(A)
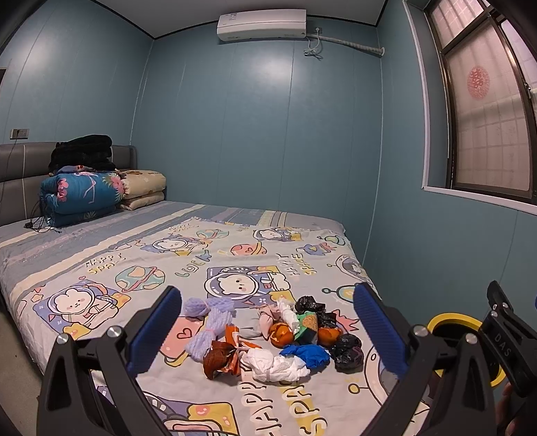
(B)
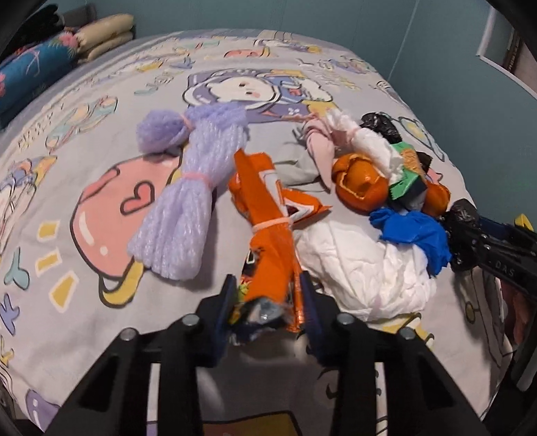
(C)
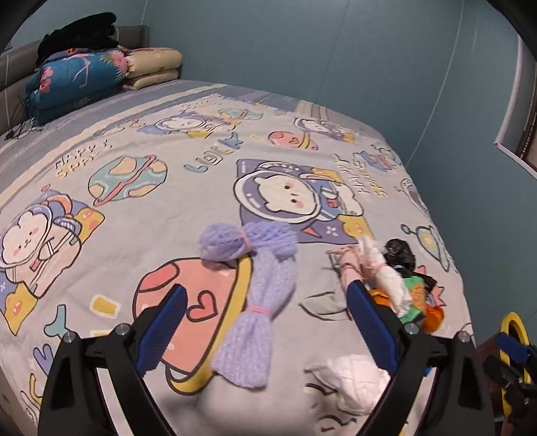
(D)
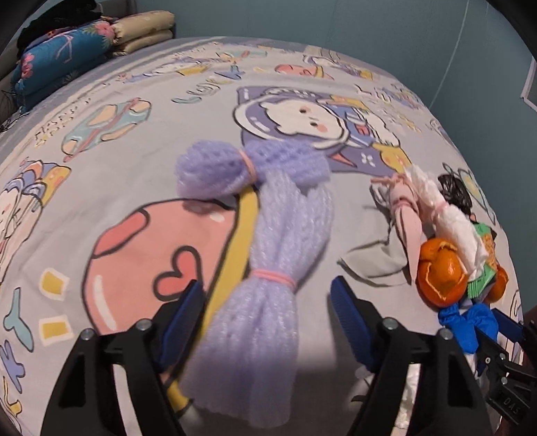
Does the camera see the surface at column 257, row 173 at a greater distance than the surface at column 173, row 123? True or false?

false

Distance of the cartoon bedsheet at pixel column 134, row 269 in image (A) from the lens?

0.631 meters

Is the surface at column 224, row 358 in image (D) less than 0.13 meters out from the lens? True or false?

true

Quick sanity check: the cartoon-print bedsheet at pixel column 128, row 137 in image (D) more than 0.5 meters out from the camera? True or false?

false

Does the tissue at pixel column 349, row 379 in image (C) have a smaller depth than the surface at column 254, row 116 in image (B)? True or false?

true

